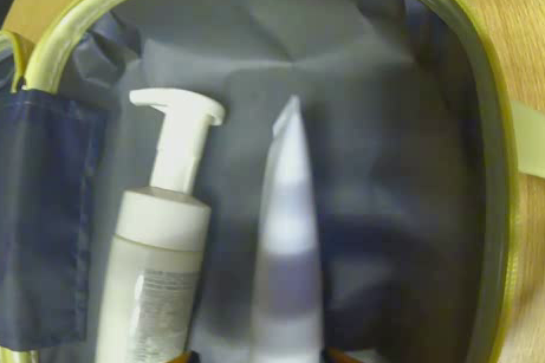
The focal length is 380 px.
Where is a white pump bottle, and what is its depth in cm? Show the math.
Pixel: (162, 216)
Edge pixels: (112, 239), (202, 252)
Size in the image = sqrt((202 - 112)^2 + (252 - 239)^2) = 91 px
Physical size: about 4.3 cm
Distance from the camera = focal length * physical size / size in the image = 380 * 4.3 / 91 = 18.0 cm
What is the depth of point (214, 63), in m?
0.198
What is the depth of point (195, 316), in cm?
19.5
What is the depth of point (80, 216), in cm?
19.8
